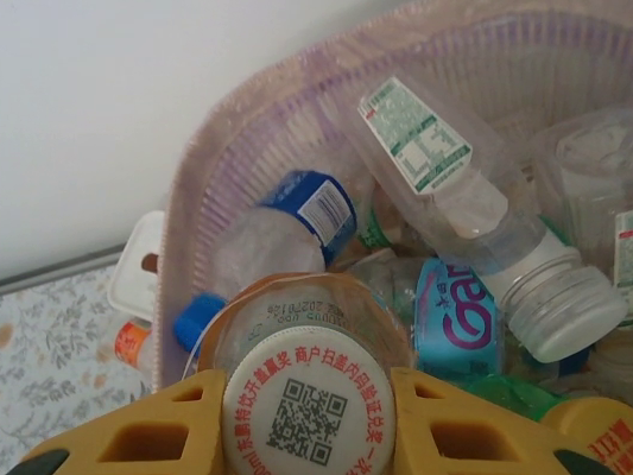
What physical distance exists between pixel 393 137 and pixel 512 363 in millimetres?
123

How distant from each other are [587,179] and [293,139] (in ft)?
0.55

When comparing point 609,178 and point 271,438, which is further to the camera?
point 609,178

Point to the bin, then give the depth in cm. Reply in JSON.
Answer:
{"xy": [196, 222], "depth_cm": 26.0}

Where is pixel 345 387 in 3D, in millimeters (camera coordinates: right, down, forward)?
(5, 24, 77)

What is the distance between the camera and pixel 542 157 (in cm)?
22.2

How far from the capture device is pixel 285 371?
0.254 ft

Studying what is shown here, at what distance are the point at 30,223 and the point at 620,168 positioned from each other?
0.70 metres

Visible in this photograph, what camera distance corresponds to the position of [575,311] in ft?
0.58

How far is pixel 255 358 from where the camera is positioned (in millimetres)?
78

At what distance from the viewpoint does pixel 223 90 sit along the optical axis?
0.46 meters

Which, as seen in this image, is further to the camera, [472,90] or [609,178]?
[472,90]

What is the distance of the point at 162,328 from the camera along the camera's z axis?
0.22 m

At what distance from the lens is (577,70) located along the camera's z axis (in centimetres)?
24.0

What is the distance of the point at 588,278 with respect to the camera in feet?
0.60

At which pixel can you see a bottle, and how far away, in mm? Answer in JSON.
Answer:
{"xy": [306, 385], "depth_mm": 77}

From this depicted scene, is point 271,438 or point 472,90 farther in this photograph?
point 472,90

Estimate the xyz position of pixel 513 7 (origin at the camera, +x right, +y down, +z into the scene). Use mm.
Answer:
(97, -114, 229)

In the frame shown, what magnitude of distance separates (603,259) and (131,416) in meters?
0.20
